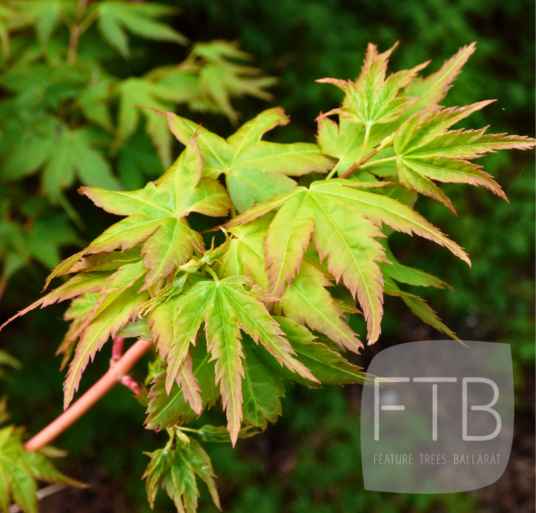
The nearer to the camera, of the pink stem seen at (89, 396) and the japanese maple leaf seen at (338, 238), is the japanese maple leaf.
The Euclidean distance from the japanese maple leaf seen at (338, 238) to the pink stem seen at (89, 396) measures 8 cm.
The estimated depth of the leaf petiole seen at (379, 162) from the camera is 17 cm.
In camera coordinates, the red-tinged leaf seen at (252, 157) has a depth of 18 cm.
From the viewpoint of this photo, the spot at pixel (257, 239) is 16 cm away.
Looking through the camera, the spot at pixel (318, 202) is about 16 cm away.
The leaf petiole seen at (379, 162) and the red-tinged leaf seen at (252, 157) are 3 cm apart.
